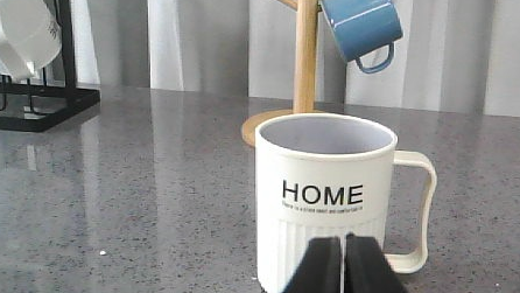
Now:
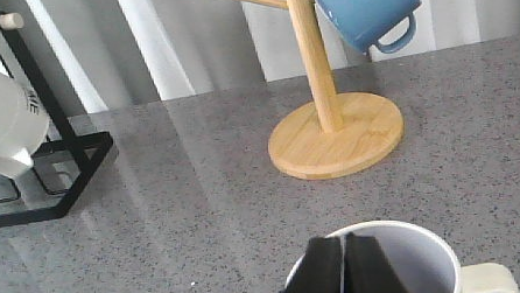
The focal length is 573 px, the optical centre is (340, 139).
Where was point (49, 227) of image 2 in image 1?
[23, 136]
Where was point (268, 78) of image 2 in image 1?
[251, 94]
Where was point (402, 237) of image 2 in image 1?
[355, 135]
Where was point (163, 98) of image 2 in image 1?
[153, 87]
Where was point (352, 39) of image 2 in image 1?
[342, 46]
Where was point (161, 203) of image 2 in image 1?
[134, 142]
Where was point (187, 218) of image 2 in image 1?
[155, 154]
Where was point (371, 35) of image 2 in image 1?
[358, 48]
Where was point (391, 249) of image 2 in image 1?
[343, 146]
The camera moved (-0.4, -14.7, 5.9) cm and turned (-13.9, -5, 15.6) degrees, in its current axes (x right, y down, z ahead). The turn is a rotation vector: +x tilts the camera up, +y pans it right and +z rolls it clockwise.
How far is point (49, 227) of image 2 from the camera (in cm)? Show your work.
Same point in image 1: (23, 136)
Lens distortion: small
Without the rotation = (23, 136) rotated by (13.9, 5, -15.6) degrees = (73, 77)
Parallax in y = 77 - 227 = -150 px
Pixels from centre = 77 - 139 = -62 px
Depth = (focal length · move down - pixels from centre · move ahead) / parallax = (573 · (-14.7) - (-62) · 5.9) / (-150) = (-8423.1 - (-365.8)) / (-150) = -8057.3 / (-150) = 53.7 cm
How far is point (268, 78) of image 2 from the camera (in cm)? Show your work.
Same point in image 1: (251, 94)
Lens distortion: small
Without the rotation = (251, 94) rotated by (13.9, 5, -15.6) degrees = (270, -28)
Parallax in y = -28 - 78 = -106 px
Pixels from centre = -28 - 139 = -167 px
Depth = (focal length · move down - pixels from centre · move ahead) / parallax = (573 · (-14.7) - (-167) · 5.9) / (-106) = (-8423.1 - (-985.3)) / (-106) = -7437.8 / (-106) = 70.2 cm
